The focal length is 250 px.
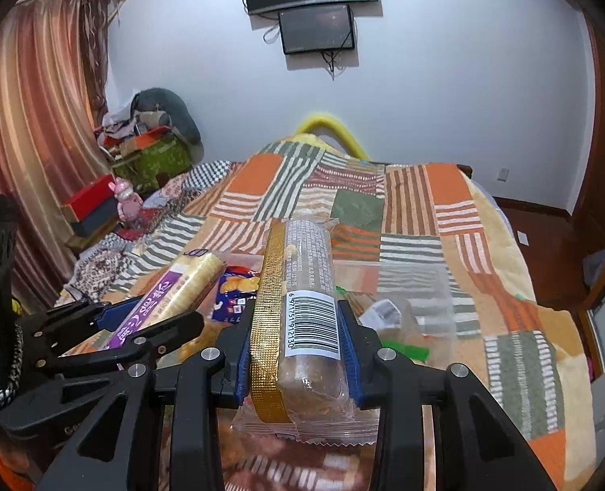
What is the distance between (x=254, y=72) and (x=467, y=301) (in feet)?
5.147

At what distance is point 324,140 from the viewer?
1430mm

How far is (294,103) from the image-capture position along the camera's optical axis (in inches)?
52.35

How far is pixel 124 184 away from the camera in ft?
2.747

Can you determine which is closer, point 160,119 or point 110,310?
point 110,310

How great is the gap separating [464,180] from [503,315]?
1.402 feet

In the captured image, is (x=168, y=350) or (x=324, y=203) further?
(x=324, y=203)

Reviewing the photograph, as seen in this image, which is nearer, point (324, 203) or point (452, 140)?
point (324, 203)

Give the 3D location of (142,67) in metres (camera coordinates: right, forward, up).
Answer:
(-1.206, 1.217, 1.371)

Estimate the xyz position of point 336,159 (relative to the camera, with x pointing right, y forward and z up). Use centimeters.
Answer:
(10.9, 74.4, 26.9)

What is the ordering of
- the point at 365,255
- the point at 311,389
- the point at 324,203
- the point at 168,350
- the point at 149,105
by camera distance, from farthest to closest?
1. the point at 149,105
2. the point at 324,203
3. the point at 365,255
4. the point at 168,350
5. the point at 311,389

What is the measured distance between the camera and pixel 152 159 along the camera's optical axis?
128.5 cm

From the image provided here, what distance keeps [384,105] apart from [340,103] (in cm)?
25.8

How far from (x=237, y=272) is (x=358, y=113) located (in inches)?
53.82

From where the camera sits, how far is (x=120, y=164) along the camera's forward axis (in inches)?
49.54

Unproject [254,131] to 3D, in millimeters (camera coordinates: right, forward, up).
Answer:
(-310, 1494, 751)

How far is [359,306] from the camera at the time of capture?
0.627 feet

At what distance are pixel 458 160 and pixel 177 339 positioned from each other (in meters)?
1.712

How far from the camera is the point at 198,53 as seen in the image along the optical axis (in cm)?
115.4

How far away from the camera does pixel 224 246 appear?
1.629 feet

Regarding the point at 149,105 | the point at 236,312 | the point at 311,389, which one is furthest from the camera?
the point at 149,105

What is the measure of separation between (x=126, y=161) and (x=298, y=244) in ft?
5.541

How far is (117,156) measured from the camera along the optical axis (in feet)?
4.054
